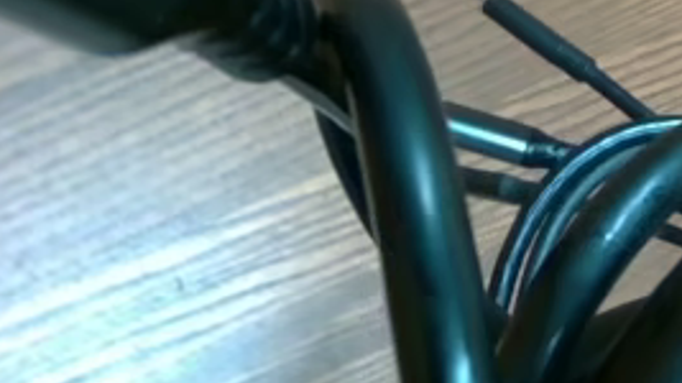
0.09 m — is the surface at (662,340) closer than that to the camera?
Yep.
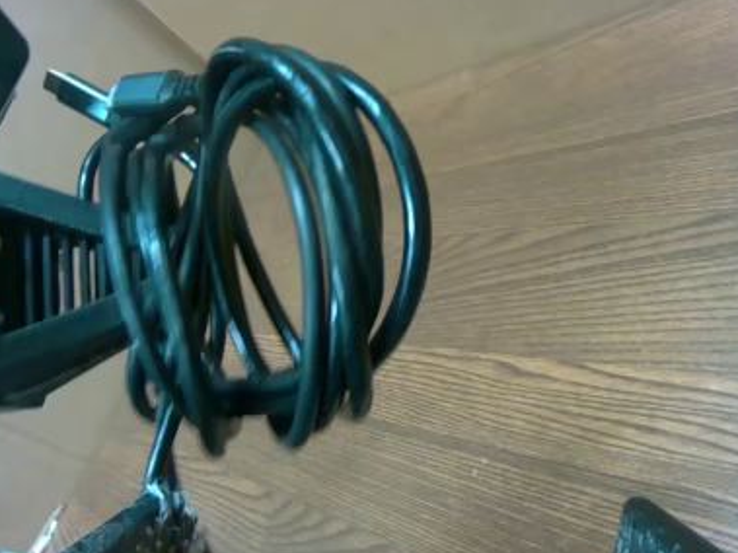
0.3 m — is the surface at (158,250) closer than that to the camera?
Yep.
